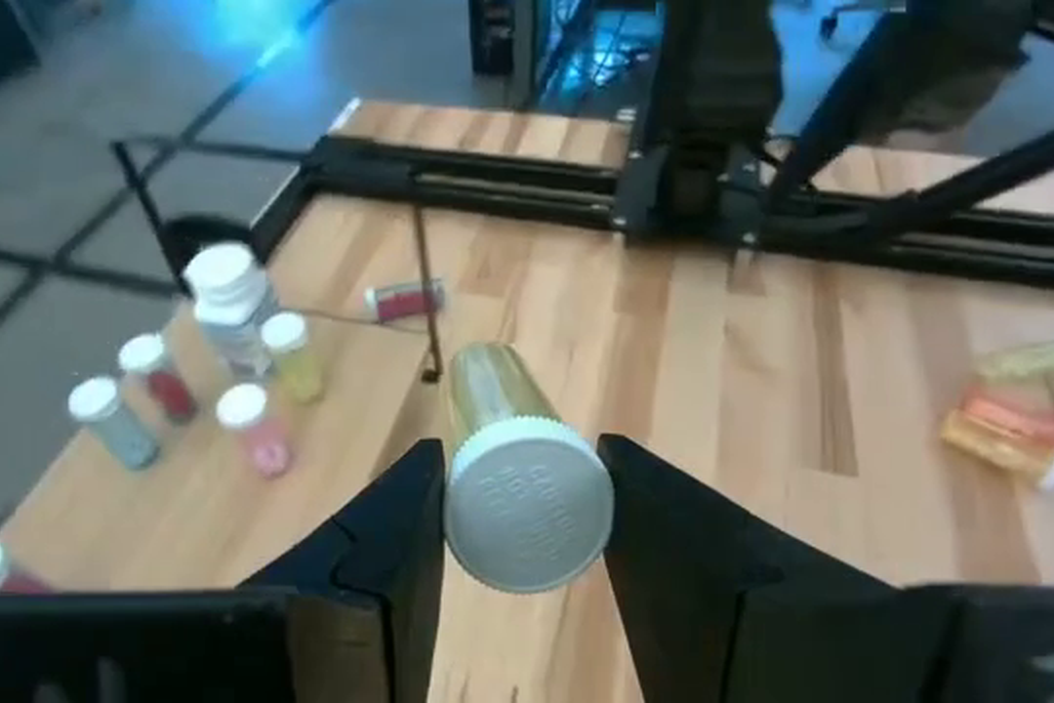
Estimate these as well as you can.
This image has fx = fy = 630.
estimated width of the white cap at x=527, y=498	24 mm.
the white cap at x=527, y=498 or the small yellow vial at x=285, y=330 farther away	The small yellow vial.
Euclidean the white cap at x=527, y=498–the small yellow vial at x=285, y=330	305 mm.
